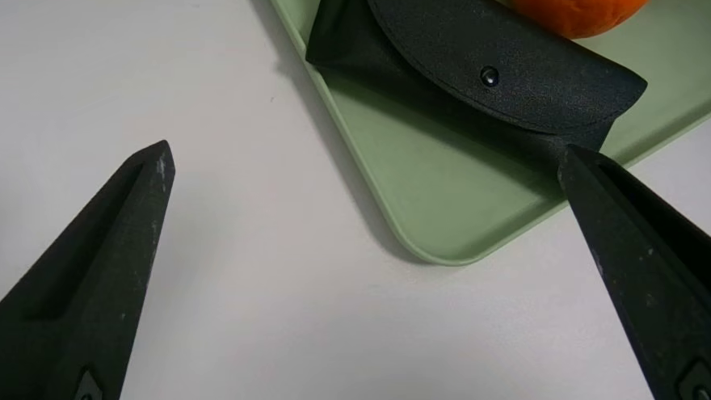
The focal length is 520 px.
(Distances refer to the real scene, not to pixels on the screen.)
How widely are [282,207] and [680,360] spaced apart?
18.9 cm

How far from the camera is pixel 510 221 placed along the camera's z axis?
11.06 inches

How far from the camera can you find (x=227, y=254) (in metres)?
0.242

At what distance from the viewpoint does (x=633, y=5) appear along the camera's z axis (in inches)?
10.22

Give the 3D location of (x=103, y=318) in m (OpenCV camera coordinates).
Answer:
(-0.040, 0.019, 0.080)

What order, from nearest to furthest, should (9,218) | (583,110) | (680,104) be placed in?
(9,218), (583,110), (680,104)

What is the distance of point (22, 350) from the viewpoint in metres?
0.066

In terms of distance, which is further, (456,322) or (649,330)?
(456,322)

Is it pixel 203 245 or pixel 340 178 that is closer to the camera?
pixel 203 245

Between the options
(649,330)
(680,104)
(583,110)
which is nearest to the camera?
(649,330)

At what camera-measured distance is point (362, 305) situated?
0.838ft

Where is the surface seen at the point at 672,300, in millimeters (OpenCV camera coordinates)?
(51, 16, 88)

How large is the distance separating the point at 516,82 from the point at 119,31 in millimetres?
194

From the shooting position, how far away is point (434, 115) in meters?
0.260

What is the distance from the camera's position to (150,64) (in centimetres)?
24.6

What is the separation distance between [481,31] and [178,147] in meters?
0.155

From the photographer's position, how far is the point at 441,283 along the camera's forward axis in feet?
0.881

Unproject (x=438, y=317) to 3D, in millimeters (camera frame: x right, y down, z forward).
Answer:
(41, 59, 265)

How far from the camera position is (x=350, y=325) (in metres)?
0.252

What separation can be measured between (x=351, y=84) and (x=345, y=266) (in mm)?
93

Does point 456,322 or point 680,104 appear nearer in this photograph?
point 456,322

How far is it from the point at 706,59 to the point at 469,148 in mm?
186

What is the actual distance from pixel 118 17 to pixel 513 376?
0.266m
